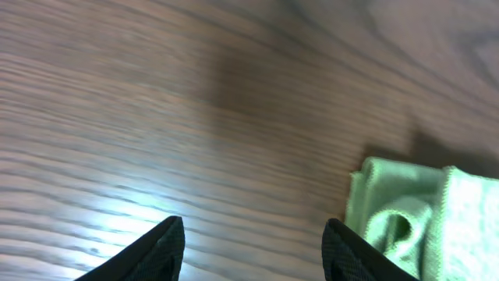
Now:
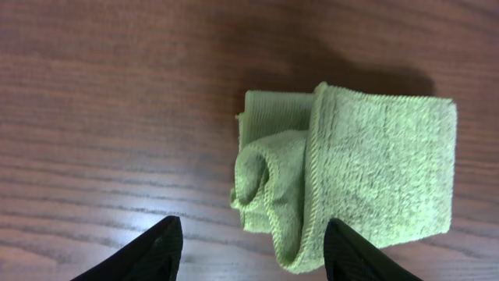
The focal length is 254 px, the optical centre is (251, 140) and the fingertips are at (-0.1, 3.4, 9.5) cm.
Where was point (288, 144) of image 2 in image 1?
[422, 210]
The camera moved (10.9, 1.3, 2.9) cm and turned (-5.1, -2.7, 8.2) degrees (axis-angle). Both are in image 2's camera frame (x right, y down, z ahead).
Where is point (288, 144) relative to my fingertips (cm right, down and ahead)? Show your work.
Match in image 1: (422, 210)
Lens distortion: small
With the camera's turn undone = (422, 210) rotated by (5.1, 2.7, -8.2) degrees = (444, 162)
Parallax in x = 444 − 288 = 156 px
Pixels from centre = 444 − 251 = 193 px
Depth = (focal length × move right − pixels from centre × move ahead) / parallax = (254 × 10.9 − 193 × 2.9) / 156 = (2768.6 − 559.7) / 156 = 2208.9 / 156 = 14.2 cm
Right of the camera = (x − centre x) × depth / focal length = (288 − 251) × 14.2 / 254 = 2.1 cm
Down from the camera = (y − centre y) × depth / focal length = (144 − 140) × 14.2 / 254 = 0.2 cm
Offset = (right, down, depth) − fingertips = (2.1, 0.2, 14.2) − (-0.1, 3.4, 9.5) = (2.2, -3.2, 4.7) cm
Would closing now pinch that exact spot? no
